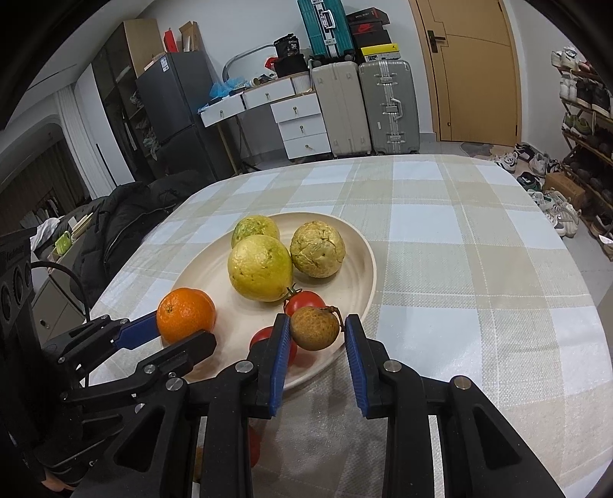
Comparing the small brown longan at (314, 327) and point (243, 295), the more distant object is point (243, 295).
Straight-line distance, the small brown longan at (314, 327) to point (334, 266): 7.4 cm.
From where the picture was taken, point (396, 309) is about 16.7 cm away.
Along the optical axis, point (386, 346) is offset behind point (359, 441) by 4.2 cm.
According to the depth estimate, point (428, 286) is 17.5 cm from the camera.
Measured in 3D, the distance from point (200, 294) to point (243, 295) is 3.7 cm.
